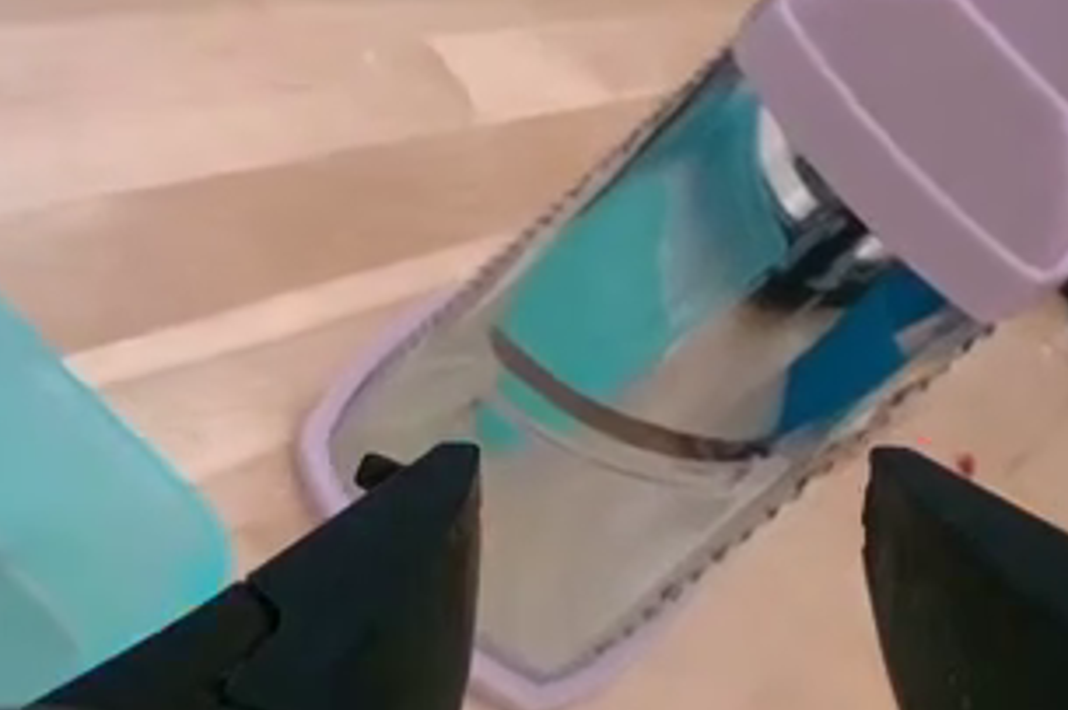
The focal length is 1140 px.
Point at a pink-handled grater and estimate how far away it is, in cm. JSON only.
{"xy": [838, 180], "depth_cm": 20.9}
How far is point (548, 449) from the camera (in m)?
0.27
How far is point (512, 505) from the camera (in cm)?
28.2
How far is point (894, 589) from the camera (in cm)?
9.7
